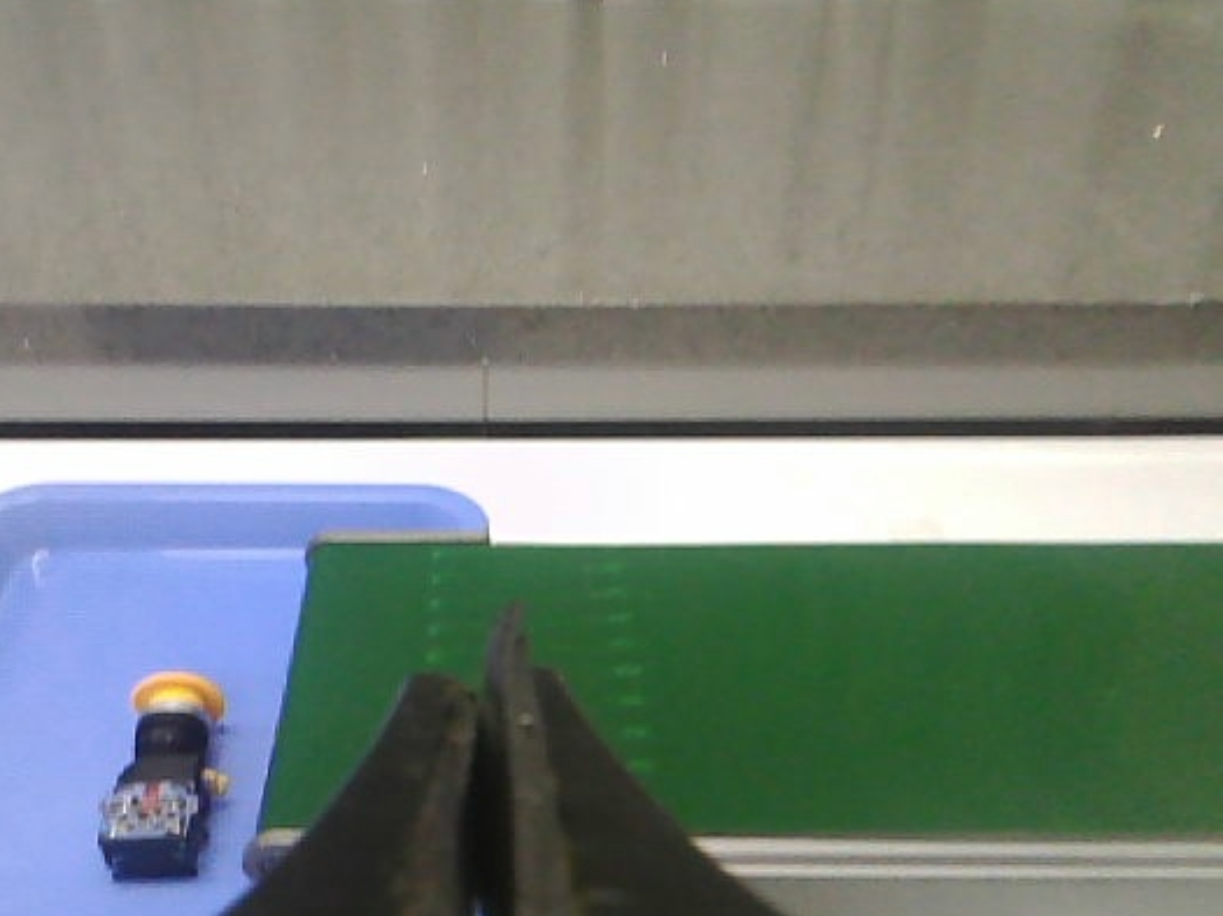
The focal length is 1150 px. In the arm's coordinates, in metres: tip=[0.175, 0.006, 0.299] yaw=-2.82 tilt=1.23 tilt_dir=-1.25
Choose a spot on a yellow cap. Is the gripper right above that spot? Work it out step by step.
Yellow cap: pixel (168, 686)
Going straight down, the gripper lands: below the picture
Error right in the picture ≈ -0.120 m
Error up in the picture ≈ 0.248 m
Picture right, in the arm's axes = (cos(yaw), sin(yaw)) = (cos(-2.82), sin(-2.82)) = (-0.949, -0.316)
Picture up, in the arm's axes = (-sin(yaw), cos(yaw)) = (0.316, -0.949)
Move = error right × picture right + error up × picture up = -0.120 × (-0.949, -0.316) + 0.248 × (0.316, -0.949) = (0.192, -0.197) m
Target = tip + move = (0.175, 0.006) + (0.192, -0.197) = (0.367, -0.191) m
Distance to move = √(0.192² + (-0.197)²) = 0.275 m
Lined up (within 0.02 m)? 0.275 ≥ 0.02, so no
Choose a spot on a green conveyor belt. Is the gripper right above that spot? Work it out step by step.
Green conveyor belt: pixel (790, 691)
Going straight down, the gripper lands: below the picture
Error right in the picture ≈ 0.125 m
Error up in the picture ≈ 0.213 m
Picture right, in the arm's axes = (cos(yaw), sin(yaw)) = (cos(-2.82), sin(-2.82)) = (-0.949, -0.316)
Picture up, in the arm's axes = (-sin(yaw), cos(yaw)) = (0.316, -0.949)
Move = error right × picture right + error up × picture up = 0.125 × (-0.949, -0.316) + 0.213 × (0.316, -0.949) = (-0.051, -0.242) m
Target = tip + move = (0.175, 0.006) + (-0.051, -0.242) = (0.124, -0.236) m
Distance to move = √((-0.051)² + (-0.242)²) = 0.247 m
Lined up (within 0.02 m)? 0.247 ≥ 0.02, so no
